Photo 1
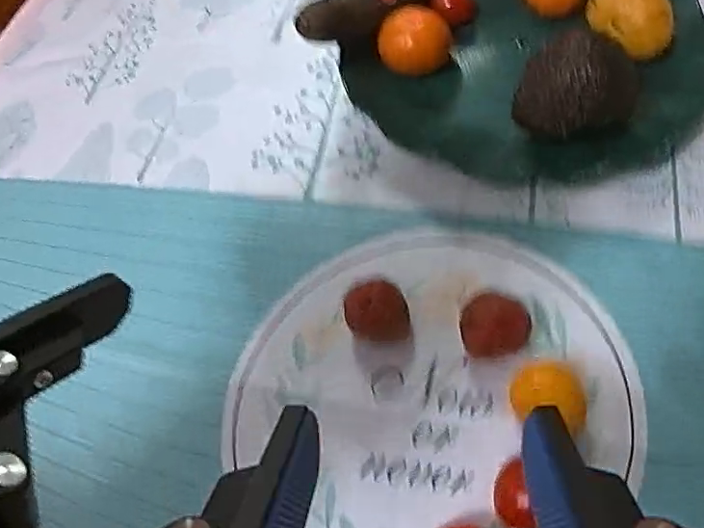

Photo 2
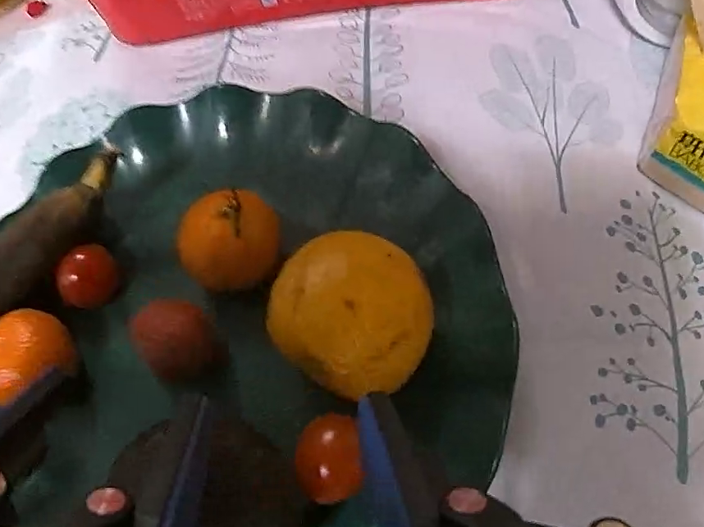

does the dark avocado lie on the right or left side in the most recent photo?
left
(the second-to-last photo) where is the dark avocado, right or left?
right
